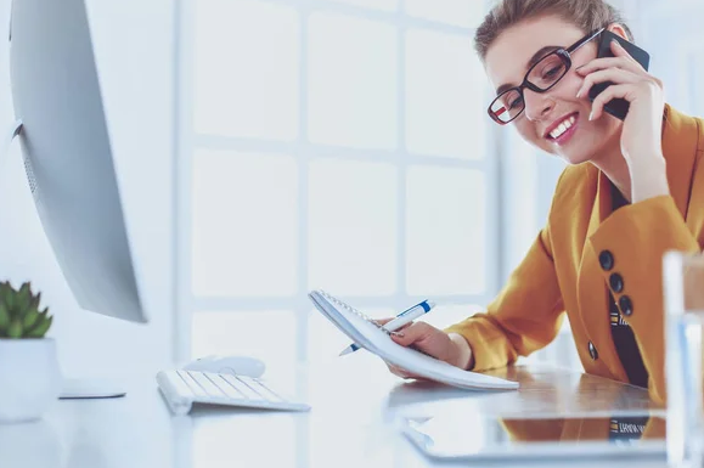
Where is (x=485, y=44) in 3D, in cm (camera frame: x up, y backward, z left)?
(33, -126, -24)

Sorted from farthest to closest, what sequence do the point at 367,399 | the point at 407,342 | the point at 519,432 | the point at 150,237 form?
1. the point at 150,237
2. the point at 407,342
3. the point at 367,399
4. the point at 519,432

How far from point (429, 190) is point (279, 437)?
2.13 metres

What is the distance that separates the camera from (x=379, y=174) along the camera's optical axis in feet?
8.50

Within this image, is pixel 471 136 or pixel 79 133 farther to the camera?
pixel 471 136

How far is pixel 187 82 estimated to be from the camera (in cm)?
211

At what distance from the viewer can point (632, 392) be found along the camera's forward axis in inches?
36.9

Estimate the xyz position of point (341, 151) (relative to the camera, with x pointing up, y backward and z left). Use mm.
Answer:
(288, -2488, 38)

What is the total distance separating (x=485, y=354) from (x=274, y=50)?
152 cm

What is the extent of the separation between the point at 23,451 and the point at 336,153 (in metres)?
1.95

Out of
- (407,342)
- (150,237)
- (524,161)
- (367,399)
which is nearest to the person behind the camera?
(367,399)

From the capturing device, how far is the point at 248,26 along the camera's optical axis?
2344mm

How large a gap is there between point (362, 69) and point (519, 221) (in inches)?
33.1

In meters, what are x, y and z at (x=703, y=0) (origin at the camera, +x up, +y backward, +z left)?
(0.82, -2.52, -1.24)

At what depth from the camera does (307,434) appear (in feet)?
2.12

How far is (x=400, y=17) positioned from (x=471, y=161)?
2.01ft

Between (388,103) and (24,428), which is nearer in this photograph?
(24,428)

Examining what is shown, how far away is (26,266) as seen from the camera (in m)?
1.78

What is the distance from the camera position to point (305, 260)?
238cm

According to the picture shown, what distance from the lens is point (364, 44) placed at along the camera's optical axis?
259cm

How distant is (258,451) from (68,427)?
0.24 meters

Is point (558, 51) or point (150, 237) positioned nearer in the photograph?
point (558, 51)

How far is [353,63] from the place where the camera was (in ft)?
8.36
